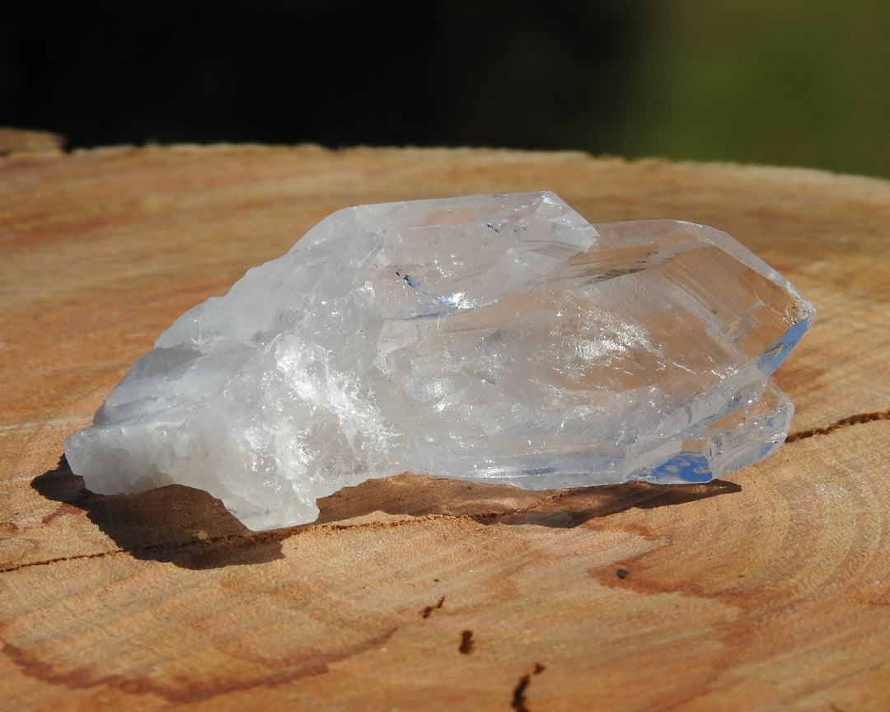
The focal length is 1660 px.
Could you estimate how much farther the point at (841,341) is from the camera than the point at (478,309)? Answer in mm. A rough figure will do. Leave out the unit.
31

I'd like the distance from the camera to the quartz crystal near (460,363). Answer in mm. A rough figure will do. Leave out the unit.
151

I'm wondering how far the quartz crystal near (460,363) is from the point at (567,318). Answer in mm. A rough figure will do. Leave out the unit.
11

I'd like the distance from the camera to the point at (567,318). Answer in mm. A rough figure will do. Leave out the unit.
152

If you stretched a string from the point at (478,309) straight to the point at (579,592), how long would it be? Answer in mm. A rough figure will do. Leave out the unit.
29

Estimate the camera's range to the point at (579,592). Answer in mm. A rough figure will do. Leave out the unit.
135

